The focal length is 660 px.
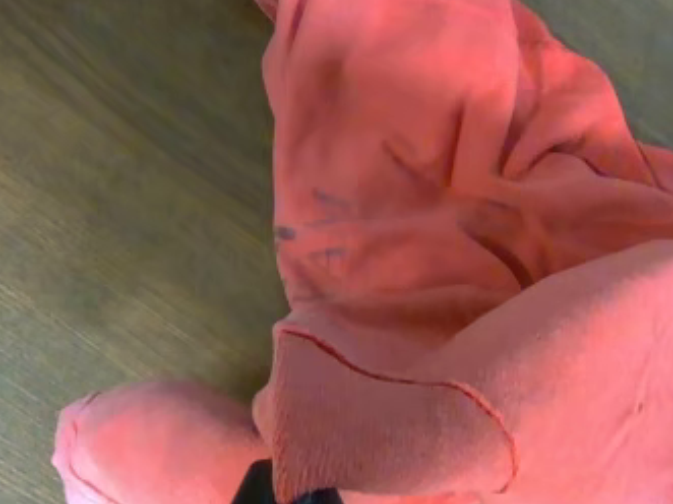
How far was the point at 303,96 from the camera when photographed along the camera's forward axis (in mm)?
342

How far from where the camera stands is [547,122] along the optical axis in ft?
1.22

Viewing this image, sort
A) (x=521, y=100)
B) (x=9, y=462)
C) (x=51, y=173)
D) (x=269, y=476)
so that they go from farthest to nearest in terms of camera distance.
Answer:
1. (x=521, y=100)
2. (x=51, y=173)
3. (x=9, y=462)
4. (x=269, y=476)

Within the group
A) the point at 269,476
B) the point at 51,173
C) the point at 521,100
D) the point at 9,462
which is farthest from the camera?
the point at 521,100

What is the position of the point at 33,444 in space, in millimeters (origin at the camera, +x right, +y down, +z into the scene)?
(-146, 92, 306)

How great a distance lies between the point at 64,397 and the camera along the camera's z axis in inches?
12.33

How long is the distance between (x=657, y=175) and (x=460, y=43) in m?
0.14

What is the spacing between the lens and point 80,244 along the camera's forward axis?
33.0cm

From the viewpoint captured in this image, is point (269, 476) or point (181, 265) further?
point (181, 265)

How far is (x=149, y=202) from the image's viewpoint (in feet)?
1.12

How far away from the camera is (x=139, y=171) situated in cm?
34.4

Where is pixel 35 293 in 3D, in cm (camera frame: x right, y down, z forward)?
(-15.1, 2.1, 32.0)

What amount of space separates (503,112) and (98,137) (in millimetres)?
214

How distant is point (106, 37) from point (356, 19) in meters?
0.14

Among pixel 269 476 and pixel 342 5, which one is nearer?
pixel 269 476

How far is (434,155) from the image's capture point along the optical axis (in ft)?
1.15

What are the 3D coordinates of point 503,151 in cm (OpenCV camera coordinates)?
(8.9, -5.4, 36.4)

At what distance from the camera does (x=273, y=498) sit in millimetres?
79

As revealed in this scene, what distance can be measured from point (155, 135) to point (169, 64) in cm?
4.3

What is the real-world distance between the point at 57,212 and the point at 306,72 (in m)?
0.15

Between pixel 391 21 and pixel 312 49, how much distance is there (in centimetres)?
4.4

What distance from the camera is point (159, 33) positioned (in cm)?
36.3
